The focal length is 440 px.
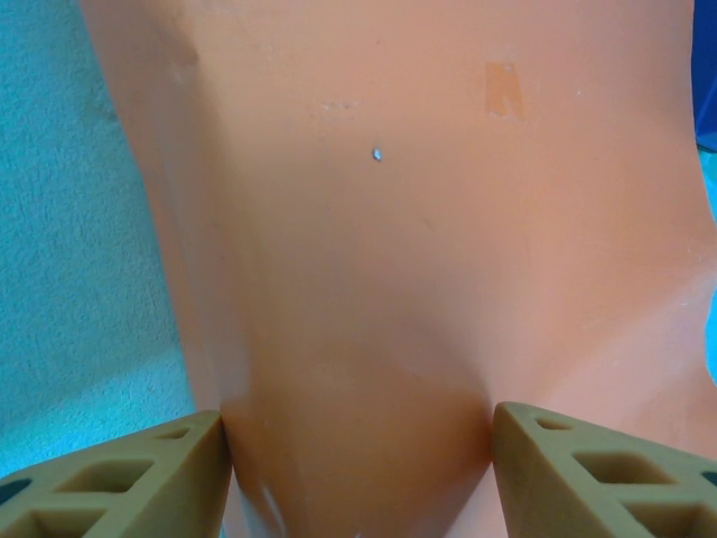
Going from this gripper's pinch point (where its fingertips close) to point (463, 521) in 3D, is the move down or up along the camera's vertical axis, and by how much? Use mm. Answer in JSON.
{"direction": "down", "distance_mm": 18}

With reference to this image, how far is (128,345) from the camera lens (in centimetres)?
11.3

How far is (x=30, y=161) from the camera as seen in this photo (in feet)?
0.33

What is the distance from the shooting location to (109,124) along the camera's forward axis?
10.9cm

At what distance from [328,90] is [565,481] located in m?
0.07

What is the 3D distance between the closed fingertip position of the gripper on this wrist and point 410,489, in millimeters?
18

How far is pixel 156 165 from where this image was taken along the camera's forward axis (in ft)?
0.36

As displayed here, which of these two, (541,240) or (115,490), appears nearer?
(115,490)

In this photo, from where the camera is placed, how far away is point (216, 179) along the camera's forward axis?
6.4 cm

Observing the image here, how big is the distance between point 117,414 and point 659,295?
15.3 centimetres

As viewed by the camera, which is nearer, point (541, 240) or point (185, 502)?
point (185, 502)

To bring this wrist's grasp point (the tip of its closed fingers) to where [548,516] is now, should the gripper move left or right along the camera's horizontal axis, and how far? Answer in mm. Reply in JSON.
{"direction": "right", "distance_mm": 30}

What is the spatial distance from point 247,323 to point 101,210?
0.216 ft

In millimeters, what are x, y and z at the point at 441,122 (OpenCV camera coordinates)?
(16, -26, 80)

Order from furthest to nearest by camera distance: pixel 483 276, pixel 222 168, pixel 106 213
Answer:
pixel 106 213 → pixel 483 276 → pixel 222 168

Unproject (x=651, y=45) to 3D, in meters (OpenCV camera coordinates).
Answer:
(0.080, -0.059, 0.115)

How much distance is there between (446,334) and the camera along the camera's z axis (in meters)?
0.08

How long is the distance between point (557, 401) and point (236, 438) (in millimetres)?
74

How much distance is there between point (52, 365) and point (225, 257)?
0.07 meters

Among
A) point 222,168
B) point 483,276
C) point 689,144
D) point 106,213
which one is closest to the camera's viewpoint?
point 222,168

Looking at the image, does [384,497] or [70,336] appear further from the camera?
[70,336]

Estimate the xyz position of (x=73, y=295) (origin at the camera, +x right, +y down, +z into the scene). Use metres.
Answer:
(-0.069, 0.007, 0.106)

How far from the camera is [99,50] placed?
0.11m

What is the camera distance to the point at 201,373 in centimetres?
11.8

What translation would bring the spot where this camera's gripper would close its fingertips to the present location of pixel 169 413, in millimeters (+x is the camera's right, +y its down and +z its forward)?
(-51, 6, 25)

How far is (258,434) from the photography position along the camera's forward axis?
0.237ft

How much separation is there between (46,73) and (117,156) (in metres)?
0.02
